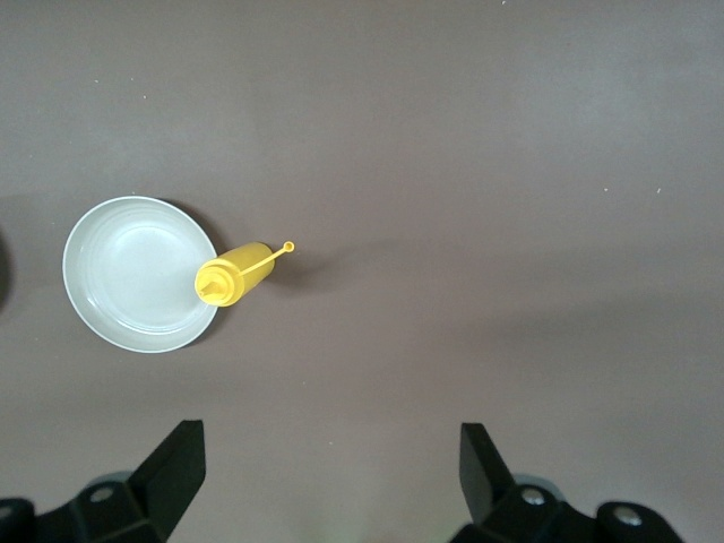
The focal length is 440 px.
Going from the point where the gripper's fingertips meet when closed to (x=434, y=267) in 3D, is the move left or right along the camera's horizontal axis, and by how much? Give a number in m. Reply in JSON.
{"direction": "right", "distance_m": 0.099}

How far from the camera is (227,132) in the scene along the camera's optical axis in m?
0.527

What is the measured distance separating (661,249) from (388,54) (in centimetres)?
41.4

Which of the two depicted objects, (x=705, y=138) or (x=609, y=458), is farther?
(x=609, y=458)

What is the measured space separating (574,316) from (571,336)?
28 mm

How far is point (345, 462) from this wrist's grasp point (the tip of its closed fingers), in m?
0.495

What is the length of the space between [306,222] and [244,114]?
0.147 m

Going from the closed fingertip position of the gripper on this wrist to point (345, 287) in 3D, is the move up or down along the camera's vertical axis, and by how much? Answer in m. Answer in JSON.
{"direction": "up", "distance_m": 0.041}

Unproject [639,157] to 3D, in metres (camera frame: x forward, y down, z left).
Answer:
(0.525, -0.140, -0.333)

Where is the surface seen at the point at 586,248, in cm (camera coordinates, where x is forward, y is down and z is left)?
(54.8, -3.2, -27.9)

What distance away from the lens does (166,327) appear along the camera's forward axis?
0.570 metres

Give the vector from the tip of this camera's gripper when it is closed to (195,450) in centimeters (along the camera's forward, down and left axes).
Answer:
(-2.1, -0.1, 4.5)

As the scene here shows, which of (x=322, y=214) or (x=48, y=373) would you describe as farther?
(x=48, y=373)

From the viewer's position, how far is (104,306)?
22.19 inches

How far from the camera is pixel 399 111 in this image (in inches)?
20.44

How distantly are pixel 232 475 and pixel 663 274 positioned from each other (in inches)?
25.28

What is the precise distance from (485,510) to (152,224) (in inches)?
21.12

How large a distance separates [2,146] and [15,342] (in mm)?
257

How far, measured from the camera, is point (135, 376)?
594 mm

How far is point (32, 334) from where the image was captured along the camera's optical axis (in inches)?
23.01

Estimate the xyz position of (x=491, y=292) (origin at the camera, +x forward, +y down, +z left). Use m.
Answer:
(0.560, 0.024, -0.162)

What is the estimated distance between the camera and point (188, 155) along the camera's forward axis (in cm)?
53.3

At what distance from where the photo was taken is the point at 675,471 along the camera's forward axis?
608 millimetres

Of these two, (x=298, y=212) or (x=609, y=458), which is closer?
(x=298, y=212)

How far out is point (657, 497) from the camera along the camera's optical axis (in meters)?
0.616
